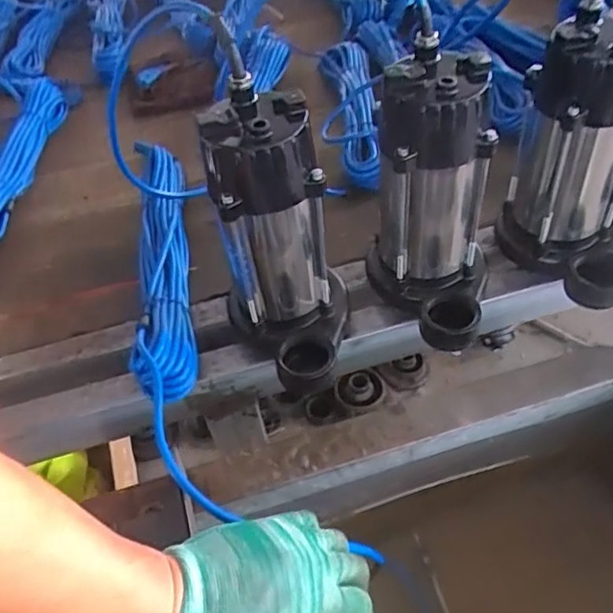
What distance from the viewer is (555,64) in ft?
1.661

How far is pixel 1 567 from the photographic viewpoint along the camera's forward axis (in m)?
0.281

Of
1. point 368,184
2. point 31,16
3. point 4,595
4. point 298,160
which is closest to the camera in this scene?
point 4,595

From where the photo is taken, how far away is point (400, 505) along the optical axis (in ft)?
1.967

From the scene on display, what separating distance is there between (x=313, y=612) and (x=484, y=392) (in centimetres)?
27.0

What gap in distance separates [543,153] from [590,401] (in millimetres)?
240

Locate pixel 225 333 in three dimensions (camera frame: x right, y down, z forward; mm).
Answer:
(-85, 28, 629)

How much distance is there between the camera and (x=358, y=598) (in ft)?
1.236

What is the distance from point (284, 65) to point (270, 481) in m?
0.689

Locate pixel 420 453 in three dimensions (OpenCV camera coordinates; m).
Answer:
(0.103, 0.133, 0.542)

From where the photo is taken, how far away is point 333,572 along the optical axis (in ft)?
1.271

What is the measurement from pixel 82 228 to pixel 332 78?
434 mm

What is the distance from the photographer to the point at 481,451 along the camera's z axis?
573 millimetres

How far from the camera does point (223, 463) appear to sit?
53.6 centimetres

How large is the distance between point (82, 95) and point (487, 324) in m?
0.722

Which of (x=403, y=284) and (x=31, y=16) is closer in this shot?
(x=403, y=284)

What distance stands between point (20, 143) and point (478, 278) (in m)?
0.717

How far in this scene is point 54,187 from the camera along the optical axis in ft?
2.919

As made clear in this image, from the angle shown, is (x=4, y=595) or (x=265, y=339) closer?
(x=4, y=595)

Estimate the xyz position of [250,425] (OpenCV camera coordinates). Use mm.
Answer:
(-62, 132, 662)

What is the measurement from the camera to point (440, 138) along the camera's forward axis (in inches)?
18.74

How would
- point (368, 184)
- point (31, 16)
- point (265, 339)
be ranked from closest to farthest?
point (265, 339), point (368, 184), point (31, 16)

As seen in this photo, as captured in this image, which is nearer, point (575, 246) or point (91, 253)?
point (575, 246)
